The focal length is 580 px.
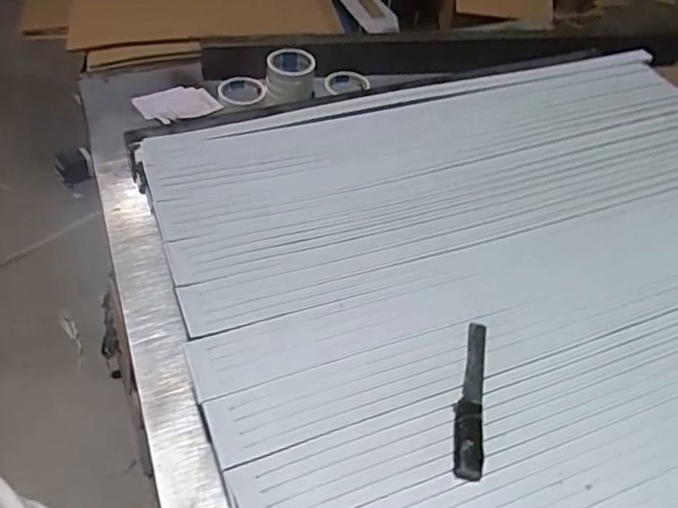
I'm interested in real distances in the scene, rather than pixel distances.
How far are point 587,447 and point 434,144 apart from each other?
502 millimetres

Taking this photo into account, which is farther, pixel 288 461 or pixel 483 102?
pixel 483 102

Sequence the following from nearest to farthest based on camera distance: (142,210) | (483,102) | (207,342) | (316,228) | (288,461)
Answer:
(288,461) < (207,342) < (316,228) < (142,210) < (483,102)

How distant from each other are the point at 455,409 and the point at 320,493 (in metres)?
0.178

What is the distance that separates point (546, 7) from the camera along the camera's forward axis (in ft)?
8.048

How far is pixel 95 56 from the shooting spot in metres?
1.947

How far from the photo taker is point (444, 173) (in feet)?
2.983

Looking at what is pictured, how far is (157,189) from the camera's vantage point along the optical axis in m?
0.812

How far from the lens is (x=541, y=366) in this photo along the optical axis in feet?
2.303

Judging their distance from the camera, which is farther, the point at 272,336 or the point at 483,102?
the point at 483,102

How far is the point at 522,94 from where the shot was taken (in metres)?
1.021

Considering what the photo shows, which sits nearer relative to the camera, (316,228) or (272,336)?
(272,336)

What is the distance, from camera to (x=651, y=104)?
1.047 meters

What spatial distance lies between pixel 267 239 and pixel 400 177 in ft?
0.785

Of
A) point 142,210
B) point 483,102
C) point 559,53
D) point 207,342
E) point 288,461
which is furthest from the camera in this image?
point 559,53

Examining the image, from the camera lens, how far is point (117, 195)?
35.98 inches

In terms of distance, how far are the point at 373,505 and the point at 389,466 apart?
1.77 inches

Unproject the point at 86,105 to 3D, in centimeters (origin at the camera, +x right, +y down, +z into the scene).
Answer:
(-46.3, -27.2, 103.7)

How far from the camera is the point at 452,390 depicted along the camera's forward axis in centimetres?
66.7

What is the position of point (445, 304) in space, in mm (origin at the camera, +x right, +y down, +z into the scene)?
(134, 64, 746)

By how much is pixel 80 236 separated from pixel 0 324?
13.97 inches

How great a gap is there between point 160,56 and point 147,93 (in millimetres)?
1022

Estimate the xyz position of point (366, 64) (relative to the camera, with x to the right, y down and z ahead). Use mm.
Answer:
(52, -369, 1132)
